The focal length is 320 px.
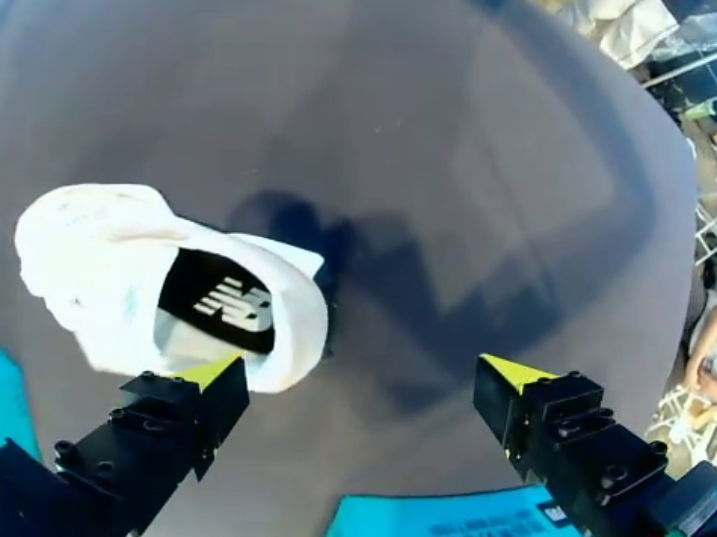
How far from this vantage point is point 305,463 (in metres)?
0.262

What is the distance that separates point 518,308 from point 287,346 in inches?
9.35

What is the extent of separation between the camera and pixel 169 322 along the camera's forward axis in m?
0.182

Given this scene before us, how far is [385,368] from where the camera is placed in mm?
266

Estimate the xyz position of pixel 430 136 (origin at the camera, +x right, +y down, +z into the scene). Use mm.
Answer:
(64, -115, 258)

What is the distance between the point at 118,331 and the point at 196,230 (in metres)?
0.073

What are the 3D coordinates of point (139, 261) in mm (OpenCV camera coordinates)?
(-117, -1, 142)

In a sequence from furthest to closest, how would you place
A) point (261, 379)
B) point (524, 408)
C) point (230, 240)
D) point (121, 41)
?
point (121, 41), point (230, 240), point (261, 379), point (524, 408)

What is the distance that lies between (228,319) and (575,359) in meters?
0.366

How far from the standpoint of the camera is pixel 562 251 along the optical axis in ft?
0.948

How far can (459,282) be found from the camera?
0.889ft

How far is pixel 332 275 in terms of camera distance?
25.3 centimetres

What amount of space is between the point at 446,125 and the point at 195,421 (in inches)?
11.09

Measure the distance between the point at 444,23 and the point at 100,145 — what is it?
36.8cm

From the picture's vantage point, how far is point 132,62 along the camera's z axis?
206 mm

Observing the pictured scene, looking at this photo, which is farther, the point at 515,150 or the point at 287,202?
the point at 515,150

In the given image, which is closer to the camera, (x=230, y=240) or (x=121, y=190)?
(x=230, y=240)

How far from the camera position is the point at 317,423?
10.27 inches

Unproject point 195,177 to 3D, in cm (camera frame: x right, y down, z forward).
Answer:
(-13.4, -7.2, 23.0)

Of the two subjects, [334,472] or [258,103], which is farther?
[334,472]

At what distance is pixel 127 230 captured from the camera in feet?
0.476

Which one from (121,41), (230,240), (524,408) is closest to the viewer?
(524,408)

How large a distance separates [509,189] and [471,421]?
23.4 cm
